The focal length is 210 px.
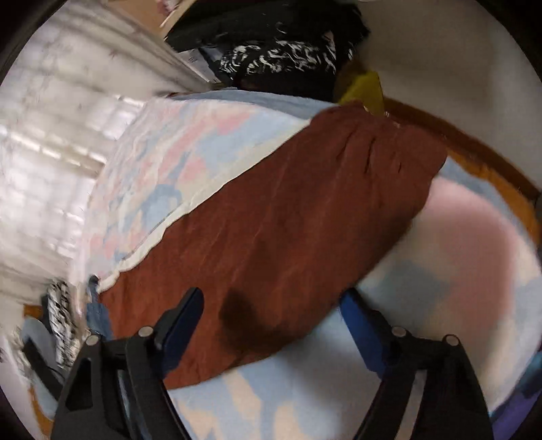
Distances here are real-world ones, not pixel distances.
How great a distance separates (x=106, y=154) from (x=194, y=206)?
1.33 meters

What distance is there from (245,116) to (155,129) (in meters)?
0.36

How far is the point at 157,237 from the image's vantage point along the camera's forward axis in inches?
10.33

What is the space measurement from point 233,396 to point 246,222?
14.1 cm

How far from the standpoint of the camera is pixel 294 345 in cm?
10.9

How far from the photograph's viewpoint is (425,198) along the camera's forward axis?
8.7 cm

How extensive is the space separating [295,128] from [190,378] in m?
0.25

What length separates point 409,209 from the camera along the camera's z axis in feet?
0.30

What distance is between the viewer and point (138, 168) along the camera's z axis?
1.371 ft

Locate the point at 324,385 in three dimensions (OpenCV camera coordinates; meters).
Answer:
(0.029, 0.085, 0.090)

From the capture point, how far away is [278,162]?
16.1 centimetres

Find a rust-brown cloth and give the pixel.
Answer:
(288,217)

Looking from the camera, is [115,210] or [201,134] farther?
[115,210]

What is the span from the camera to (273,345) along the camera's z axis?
11.5 centimetres

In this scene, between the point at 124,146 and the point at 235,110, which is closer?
the point at 235,110

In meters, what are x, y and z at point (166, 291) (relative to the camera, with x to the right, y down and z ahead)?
(-0.117, 0.066, 0.205)

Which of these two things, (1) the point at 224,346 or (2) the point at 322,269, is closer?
(2) the point at 322,269

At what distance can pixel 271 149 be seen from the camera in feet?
0.58
